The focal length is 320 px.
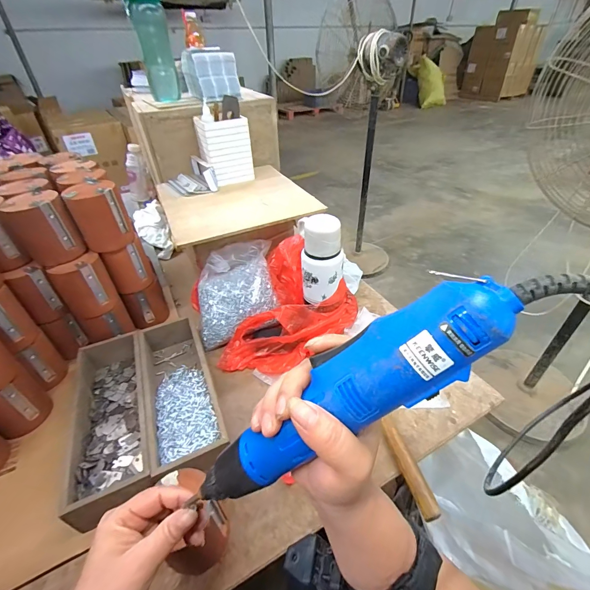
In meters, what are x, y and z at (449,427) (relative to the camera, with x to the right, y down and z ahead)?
(0.245, 0.207, 0.503)

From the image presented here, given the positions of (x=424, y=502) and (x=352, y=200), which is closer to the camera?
(x=424, y=502)

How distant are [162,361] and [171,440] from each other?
7.21 inches

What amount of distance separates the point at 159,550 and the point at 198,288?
0.457 metres

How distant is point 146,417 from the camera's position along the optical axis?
45.5 cm

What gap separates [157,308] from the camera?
2.198 feet

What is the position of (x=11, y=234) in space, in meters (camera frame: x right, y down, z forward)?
(-0.423, -0.091, 0.490)

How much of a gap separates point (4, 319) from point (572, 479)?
159.5cm

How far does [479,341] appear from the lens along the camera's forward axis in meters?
0.154

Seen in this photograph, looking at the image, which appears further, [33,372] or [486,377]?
[486,377]

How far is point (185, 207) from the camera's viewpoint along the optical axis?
26.82 inches

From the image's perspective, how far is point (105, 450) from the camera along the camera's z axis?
45.4 centimetres

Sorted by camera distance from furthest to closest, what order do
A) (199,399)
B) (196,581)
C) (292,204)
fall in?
(292,204) → (199,399) → (196,581)

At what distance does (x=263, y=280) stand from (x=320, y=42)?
1.278 metres

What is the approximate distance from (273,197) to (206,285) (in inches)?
9.34

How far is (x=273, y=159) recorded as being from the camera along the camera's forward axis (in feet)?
2.999

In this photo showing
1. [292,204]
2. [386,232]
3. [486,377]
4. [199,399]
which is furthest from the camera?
[386,232]

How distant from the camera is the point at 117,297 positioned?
0.587 metres

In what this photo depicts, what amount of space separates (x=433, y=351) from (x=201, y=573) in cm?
41.3

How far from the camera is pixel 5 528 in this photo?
421 millimetres

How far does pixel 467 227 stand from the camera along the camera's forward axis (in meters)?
2.174

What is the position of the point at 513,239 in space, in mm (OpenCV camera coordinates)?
(1533, -395, 2198)

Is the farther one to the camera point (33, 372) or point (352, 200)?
point (352, 200)
